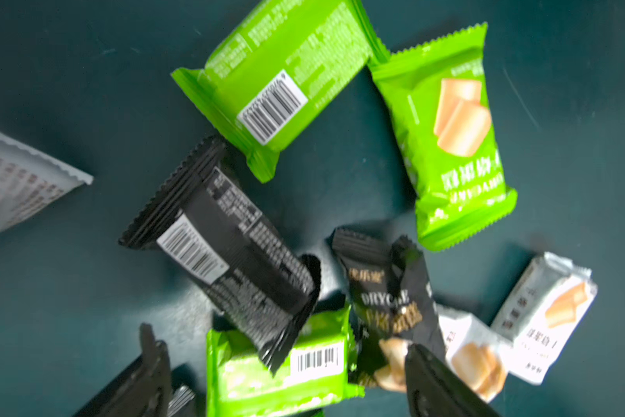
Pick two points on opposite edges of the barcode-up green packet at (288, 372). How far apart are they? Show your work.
Real size ≈ 7.1 cm
Endpoints: (208, 388), (355, 360)
Size in the image = √((355 − 208)² + (388 − 360)²) = 150 px
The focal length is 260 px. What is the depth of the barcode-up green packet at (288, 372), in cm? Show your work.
Distance = focal length × real size ÷ size in the image = 260 × 7.1 ÷ 150 = 12.3 cm
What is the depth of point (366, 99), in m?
0.124
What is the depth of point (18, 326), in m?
0.110
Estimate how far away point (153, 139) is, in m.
0.108
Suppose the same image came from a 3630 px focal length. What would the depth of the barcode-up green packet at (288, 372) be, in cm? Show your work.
Distance = focal length × real size ÷ size in the image = 3630 × 7.1 ÷ 150 = 171.8 cm
